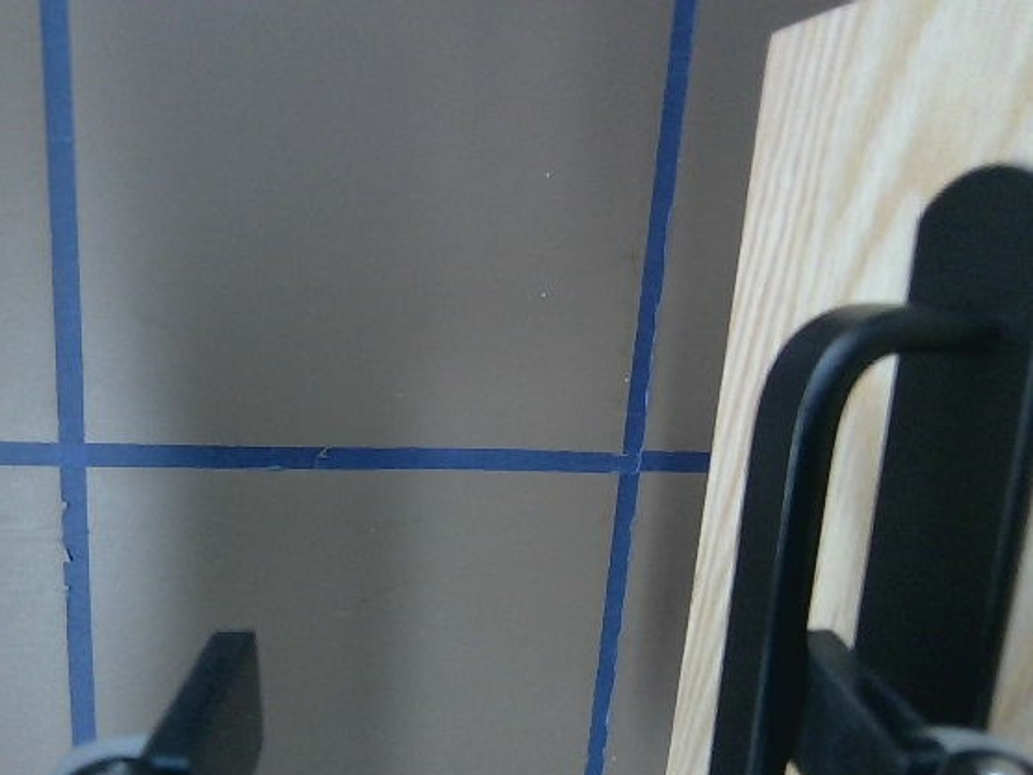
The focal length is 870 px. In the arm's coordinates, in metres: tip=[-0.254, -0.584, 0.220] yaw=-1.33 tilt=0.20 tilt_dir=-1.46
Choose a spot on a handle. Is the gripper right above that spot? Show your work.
Handle: at (768, 614)
Going straight down, the gripper lands at: (390, 417)
Gap right in the image ~ 0.031 m
Gap up in the image ~ 0.018 m (measured in the arm's xy plane; from this camera angle, the point appears below the landing spot)
Image right, in the arm's axes = (cos(yaw), sin(yaw)) = (cos(-1.33), sin(-1.33)) = (0.238, -0.971)
Image up, in the arm's axes = (-sin(yaw), cos(yaw)) = (0.971, 0.238)
Move = gap right * image right + gap up * image up = 0.031 * (0.238, -0.971) + 0.018 * (0.971, 0.238) = (0.025, -0.026) m
New position = tip + move = (-0.254, -0.584) + (0.025, -0.026) = (-0.229, -0.610) m
Length of the move = sqrt(0.025**2 + (-0.026)**2) = 0.036 m
Lined up (within 0.02 m)? 0.036 >= 0.02, so no
